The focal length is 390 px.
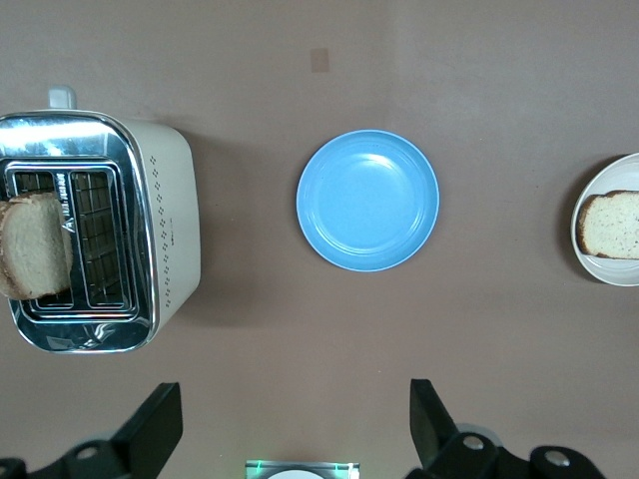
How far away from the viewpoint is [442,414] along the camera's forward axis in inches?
4.76

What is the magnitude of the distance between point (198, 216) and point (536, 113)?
19.45 inches

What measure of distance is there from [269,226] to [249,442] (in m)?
0.38

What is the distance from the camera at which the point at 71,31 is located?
1.645ft

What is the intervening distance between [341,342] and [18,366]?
51.4cm

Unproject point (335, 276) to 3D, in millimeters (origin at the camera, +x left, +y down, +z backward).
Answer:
(-20, 50, -586)

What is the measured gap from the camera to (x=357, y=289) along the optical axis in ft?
1.94

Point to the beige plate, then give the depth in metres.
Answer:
(588, 260), 0.574 metres

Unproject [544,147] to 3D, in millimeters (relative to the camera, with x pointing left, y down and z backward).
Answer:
(-317, -138, -549)

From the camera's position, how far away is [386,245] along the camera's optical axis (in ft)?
1.86

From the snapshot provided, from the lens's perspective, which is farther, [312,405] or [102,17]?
[312,405]

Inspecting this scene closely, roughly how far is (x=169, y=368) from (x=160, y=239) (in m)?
0.30

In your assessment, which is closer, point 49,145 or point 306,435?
point 49,145

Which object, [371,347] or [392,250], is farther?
[371,347]

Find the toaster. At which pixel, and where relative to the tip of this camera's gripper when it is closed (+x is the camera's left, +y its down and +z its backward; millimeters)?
[164, 230], offset (161, -77, -253)

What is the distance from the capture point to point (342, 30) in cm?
50.8

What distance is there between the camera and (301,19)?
1.655 ft

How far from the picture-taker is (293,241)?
0.57 metres

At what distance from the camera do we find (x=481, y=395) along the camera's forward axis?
63.9cm
